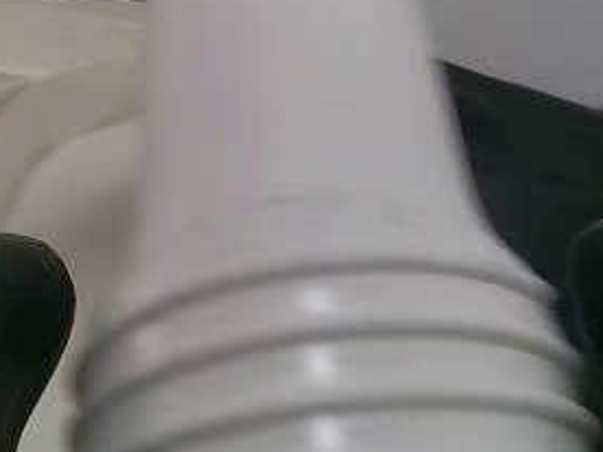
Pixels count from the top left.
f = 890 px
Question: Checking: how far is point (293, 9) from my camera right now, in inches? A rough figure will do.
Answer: The depth is 4 in.

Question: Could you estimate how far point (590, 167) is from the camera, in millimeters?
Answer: The camera is 458 mm from point (590, 167).

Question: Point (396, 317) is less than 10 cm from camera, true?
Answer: Yes

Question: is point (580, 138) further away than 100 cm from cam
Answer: No

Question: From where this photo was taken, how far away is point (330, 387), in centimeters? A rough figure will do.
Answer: I'd estimate 6 cm.

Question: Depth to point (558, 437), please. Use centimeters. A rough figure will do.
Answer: Its depth is about 7 cm.

